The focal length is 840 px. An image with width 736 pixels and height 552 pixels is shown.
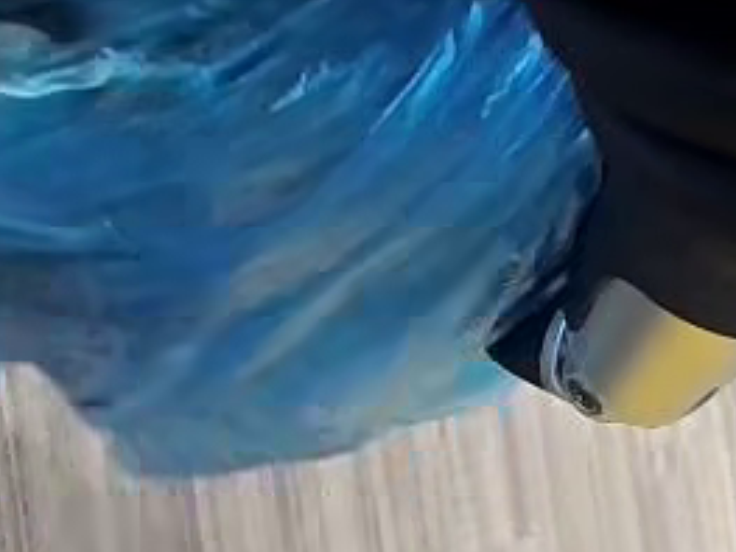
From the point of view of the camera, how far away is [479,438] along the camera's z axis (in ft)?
3.442

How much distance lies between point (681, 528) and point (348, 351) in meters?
1.402

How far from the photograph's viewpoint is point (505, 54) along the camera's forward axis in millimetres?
102

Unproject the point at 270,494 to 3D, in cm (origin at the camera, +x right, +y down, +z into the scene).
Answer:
(-9.5, 21.4, 83.4)

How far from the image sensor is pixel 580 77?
7.7 centimetres

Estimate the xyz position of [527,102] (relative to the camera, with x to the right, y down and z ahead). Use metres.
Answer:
(0.020, -0.021, 0.103)

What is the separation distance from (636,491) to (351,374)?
1.260m

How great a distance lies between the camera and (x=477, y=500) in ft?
3.389

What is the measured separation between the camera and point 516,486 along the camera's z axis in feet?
3.568

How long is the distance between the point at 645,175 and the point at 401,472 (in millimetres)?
902

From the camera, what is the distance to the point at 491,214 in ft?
0.365

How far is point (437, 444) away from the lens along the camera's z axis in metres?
0.997

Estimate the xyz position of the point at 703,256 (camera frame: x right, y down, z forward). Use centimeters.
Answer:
(3.4, -0.2, 8.4)

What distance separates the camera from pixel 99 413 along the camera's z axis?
163mm

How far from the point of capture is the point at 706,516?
1.428 metres

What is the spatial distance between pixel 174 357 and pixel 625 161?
0.089 metres
